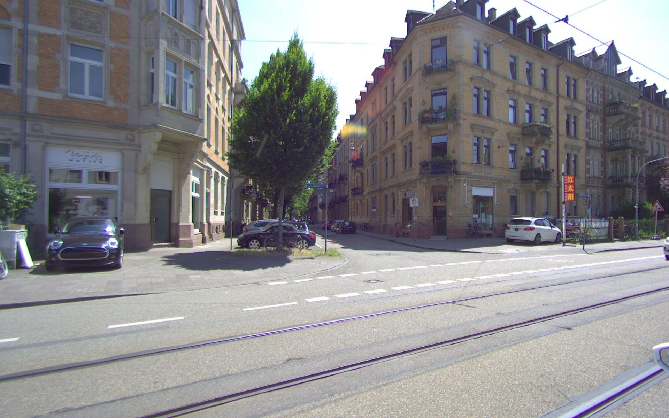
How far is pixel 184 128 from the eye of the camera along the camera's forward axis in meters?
15.4

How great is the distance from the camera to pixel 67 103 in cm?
1339

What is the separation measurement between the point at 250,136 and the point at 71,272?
25.2ft

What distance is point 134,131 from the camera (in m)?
14.5

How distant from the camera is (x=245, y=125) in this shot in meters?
14.1

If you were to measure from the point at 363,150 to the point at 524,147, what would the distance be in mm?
18779

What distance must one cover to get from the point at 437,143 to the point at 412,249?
18.9 metres

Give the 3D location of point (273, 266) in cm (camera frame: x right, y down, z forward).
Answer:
(-185, 155, 996)

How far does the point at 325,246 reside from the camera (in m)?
14.4

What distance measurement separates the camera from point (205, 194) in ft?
73.1

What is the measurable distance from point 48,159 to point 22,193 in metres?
3.29

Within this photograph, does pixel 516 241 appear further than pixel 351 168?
No

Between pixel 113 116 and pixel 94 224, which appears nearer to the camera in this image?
pixel 94 224

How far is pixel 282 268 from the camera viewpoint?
988 centimetres

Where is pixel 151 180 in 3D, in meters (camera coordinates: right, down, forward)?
(-8.44, -1.36, 15.55)

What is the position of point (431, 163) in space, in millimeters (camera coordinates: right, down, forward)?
(6734, -3270, 24492)

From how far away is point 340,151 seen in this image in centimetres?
6079

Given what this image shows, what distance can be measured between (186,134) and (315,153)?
6638mm

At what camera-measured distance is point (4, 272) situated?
25.6 ft

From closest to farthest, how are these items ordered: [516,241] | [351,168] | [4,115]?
[4,115] < [516,241] < [351,168]

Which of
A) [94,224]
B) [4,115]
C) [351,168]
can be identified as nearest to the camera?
[94,224]

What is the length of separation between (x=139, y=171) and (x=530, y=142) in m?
29.8

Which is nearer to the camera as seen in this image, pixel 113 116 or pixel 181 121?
pixel 113 116
